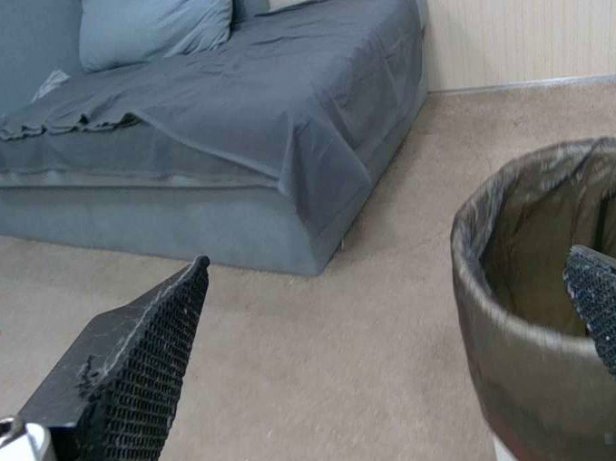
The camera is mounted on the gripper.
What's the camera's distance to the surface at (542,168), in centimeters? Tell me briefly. Seen from the camera, the surface at (542,168) lies at a depth of 50.8 centimeters.
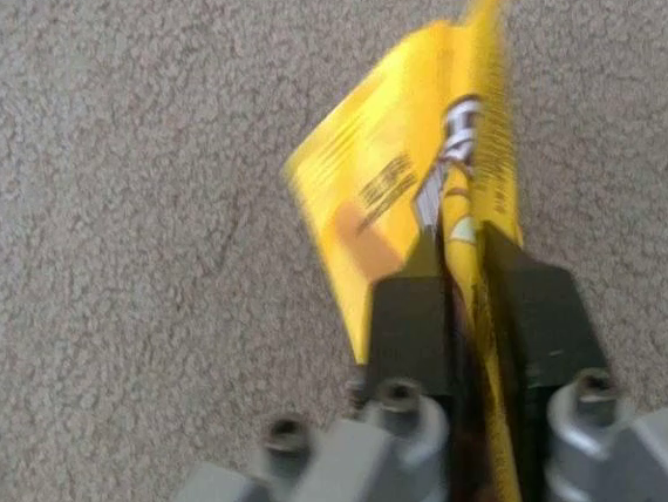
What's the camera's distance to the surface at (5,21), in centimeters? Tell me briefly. Seen from the camera, the surface at (5,21) lies at a depth of 21.4 centimeters.
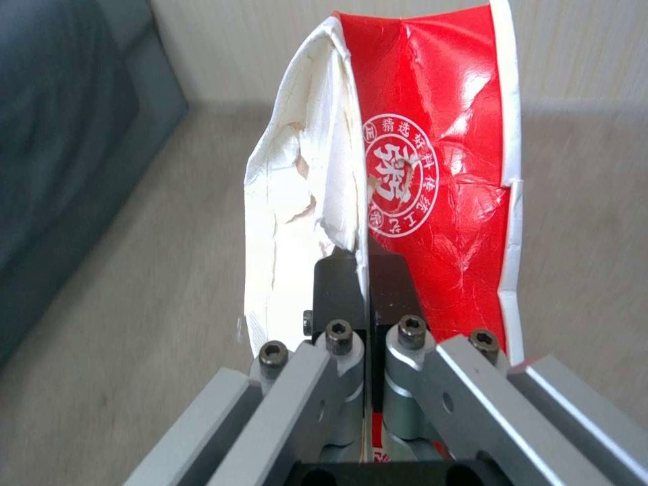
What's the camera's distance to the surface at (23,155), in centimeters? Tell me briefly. Seen from the camera, the surface at (23,155) lies at a depth of 54.4 centimeters.
